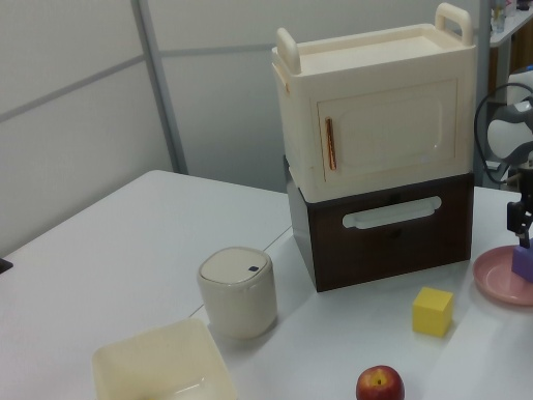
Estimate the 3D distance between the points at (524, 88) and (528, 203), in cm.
22.7
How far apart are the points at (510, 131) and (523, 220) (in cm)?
28.0
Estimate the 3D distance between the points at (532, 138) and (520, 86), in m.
0.172
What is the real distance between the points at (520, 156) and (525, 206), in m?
0.222
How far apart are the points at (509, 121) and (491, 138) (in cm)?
5.3
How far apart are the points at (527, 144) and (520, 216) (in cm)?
24.2
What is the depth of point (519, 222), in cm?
122.0
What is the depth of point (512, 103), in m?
1.139
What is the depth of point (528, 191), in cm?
120.8
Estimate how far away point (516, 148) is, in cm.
102.9
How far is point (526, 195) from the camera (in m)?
1.217
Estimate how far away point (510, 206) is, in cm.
122.2
